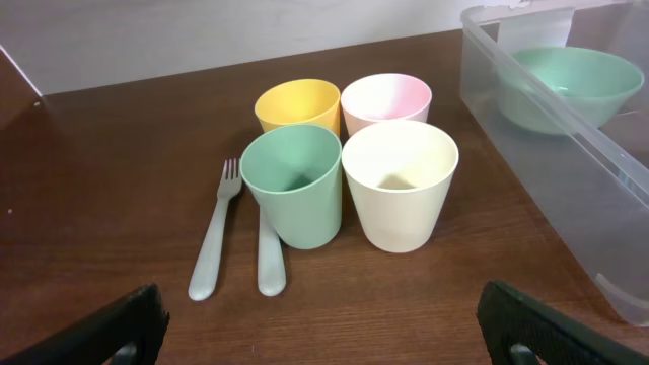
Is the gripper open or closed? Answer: The gripper is open, with its two dark fingers wide apart.
How far should the end effector advance along its axis to be level with the container located at [568, 152]? Answer: 13.9 cm
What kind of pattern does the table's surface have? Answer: The tabletop has a dark brown wood-grain look.
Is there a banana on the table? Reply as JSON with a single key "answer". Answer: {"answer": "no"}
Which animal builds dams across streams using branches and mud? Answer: The beaver
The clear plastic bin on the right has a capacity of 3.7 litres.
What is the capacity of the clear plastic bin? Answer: 3.7 litres
